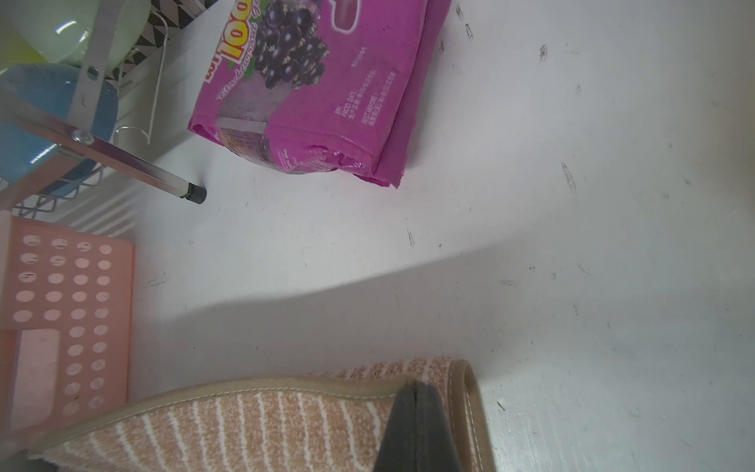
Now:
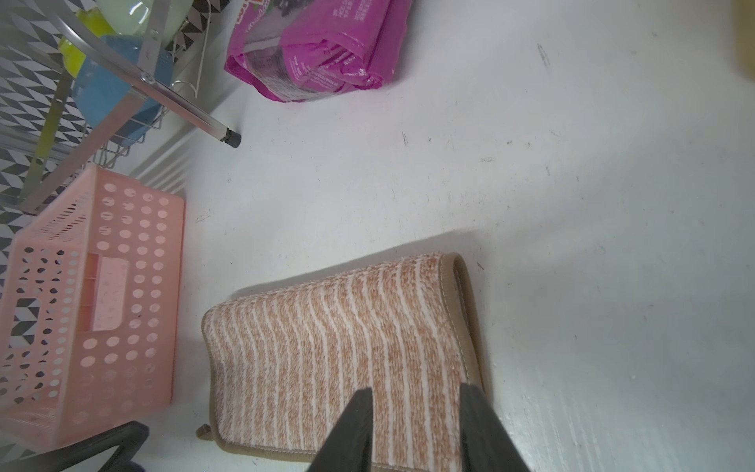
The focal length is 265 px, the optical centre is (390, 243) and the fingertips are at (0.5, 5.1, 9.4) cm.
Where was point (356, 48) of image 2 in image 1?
[364, 158]
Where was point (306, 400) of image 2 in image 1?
out of view
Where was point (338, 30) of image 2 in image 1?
[343, 135]
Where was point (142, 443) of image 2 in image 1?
out of view
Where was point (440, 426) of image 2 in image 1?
out of view
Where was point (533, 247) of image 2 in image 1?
[560, 395]
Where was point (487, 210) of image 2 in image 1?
[508, 341]
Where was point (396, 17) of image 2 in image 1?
[408, 112]
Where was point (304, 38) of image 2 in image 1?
[298, 135]
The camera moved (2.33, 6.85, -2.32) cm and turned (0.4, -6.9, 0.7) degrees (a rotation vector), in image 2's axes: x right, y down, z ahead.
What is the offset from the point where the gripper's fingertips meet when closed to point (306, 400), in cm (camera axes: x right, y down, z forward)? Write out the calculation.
Same point in image 1: out of view, so can't triangulate
Estimated depth ≈ 19.6 cm
Right of the camera ≈ -6.3 cm
Down from the camera ≈ 10.9 cm
Offset = (right, down, depth) − fingertips = (-6.3, 10.9, 19.6) − (0.5, 5.1, 9.4) = (-6.8, 5.8, 10.2) cm
Between the fingers? no
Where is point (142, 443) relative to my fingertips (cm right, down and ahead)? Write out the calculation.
Same point in image 1: out of view, so can't triangulate
Estimated depth ≈ 19.0 cm
Right of the camera ≈ -18.0 cm
Down from the camera ≈ 13.4 cm
Offset = (right, down, depth) − fingertips = (-18.0, 13.4, 19.0) − (0.5, 5.1, 9.4) = (-18.5, 8.3, 9.6) cm
Between the fingers? no
